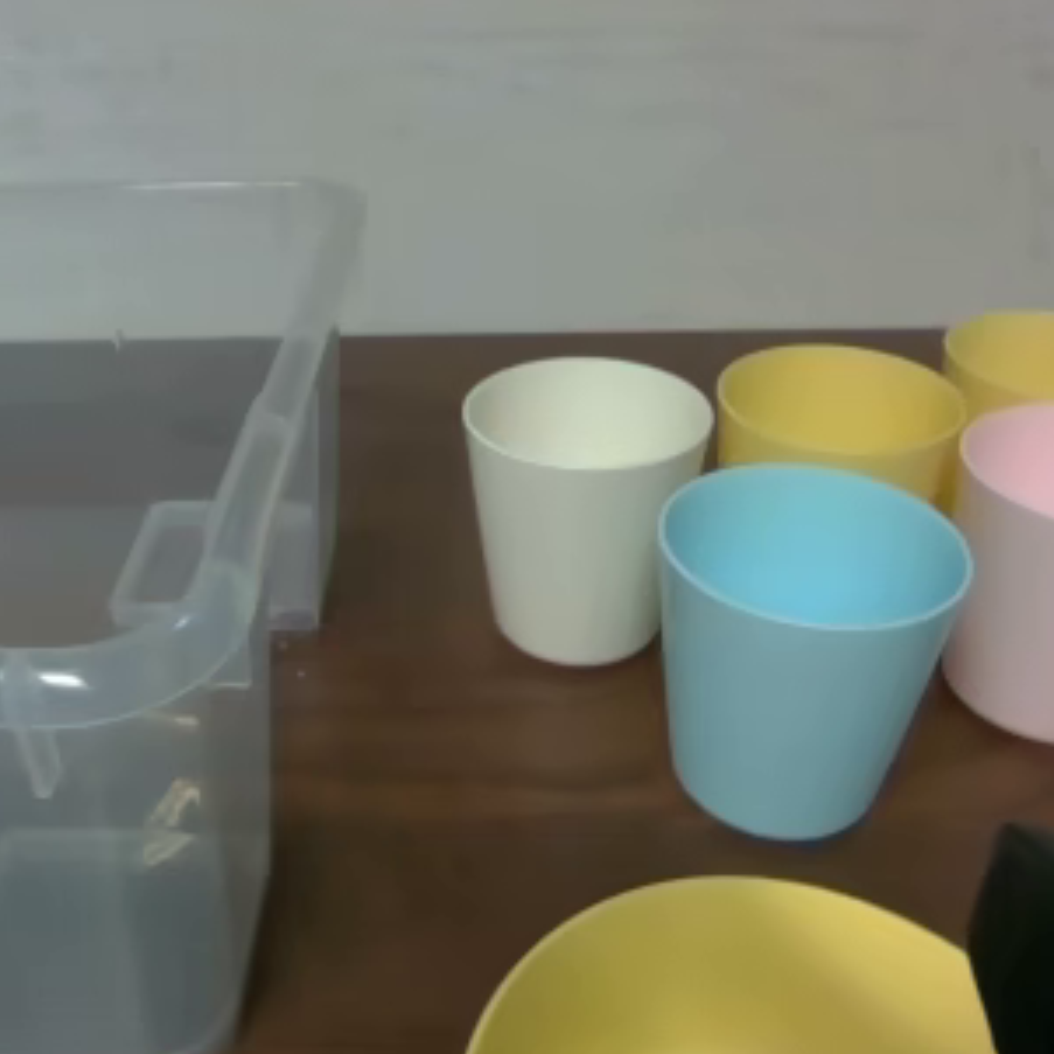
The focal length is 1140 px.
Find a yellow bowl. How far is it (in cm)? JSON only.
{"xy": [740, 1003], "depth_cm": 24.8}
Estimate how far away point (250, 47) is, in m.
0.538
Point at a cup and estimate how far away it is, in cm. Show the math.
Position in the image: (817, 562)
Opposite edges: (814, 467), (814, 835)
Span in pixels = 835 - 467 = 368 px
Real span ≈ 9.9 cm
Distance = focal length × real span / span in pixels = 1140 × 9.9 / 368 = 30.7 cm
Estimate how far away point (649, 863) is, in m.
0.305
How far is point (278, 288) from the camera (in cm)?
41.8
